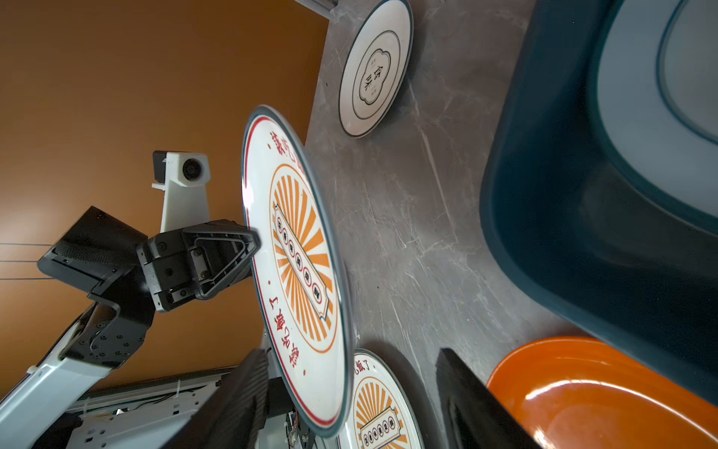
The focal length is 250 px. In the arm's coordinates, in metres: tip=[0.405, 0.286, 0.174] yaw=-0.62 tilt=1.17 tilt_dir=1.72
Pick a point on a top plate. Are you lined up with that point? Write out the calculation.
Top plate: at (300, 279)
Spot straight below the gripper: (543, 326)
Offset right in the picture ≈ -0.067 m
Offset up in the picture ≈ 0.030 m
Picture right, in the arm's axes = (cos(yaw), sin(yaw)) = (cos(-0.62), sin(-0.62)) = (0.814, -0.581)
Picture up, in the arm's axes = (-sin(yaw), cos(yaw)) = (0.581, 0.814)
Move = offset right × picture right + offset up × picture up = -0.067 × (0.814, -0.581) + 0.030 × (0.581, 0.814) = (-0.037, 0.063) m
Goal = tip + move = (0.405, 0.286) + (-0.037, 0.063) = (0.368, 0.349) m
Distance to move = √((-0.037)² + 0.063²) = 0.073 m
Lined up (within 0.02 m)? 0.073 ≥ 0.02, so no
